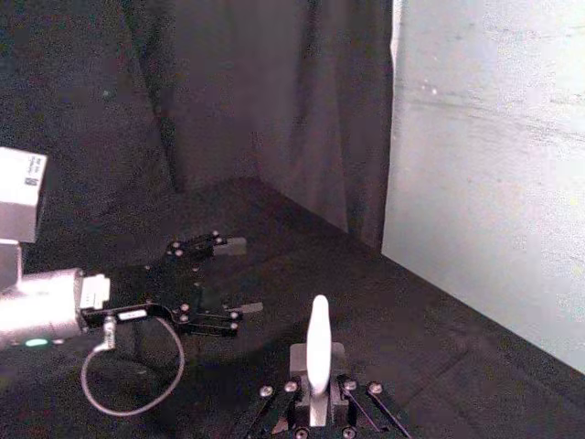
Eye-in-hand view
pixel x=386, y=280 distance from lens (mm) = 498
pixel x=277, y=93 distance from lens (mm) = 759
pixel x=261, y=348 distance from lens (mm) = 411
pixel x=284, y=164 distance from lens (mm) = 847
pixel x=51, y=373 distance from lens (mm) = 388
